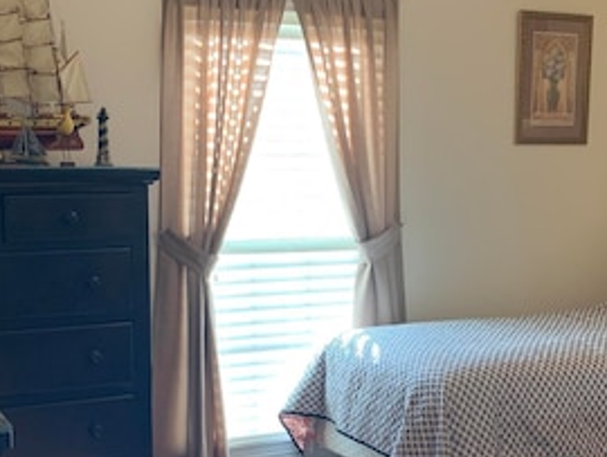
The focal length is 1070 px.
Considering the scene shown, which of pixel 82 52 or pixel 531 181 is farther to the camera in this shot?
pixel 531 181

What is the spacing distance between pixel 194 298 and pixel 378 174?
0.93m

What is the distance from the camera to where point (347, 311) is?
4.49 meters

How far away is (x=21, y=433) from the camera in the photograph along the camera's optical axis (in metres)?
3.39

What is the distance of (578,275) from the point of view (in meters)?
4.96

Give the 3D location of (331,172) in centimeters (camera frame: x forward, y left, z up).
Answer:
(441, -12, 23)

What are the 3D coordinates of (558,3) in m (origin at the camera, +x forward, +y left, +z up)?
(4.80, -1.15, 1.00)

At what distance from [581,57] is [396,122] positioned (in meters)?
1.04

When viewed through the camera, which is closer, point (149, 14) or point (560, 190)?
point (149, 14)

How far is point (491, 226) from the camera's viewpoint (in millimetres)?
4736

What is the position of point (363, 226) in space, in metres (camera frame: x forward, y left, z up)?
(4.38, -0.25, 0.01)

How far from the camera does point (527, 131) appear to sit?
15.7 ft

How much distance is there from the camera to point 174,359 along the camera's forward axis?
408 centimetres

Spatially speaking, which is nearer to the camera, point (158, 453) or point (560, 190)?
point (158, 453)

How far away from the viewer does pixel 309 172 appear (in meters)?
4.40

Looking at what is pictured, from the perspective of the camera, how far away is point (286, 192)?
4.36m

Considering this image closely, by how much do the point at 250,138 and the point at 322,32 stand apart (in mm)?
526

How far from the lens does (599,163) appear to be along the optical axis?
16.3ft

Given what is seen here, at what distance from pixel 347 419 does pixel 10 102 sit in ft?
5.40

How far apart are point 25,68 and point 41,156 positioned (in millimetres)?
292

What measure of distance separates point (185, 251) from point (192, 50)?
0.75m
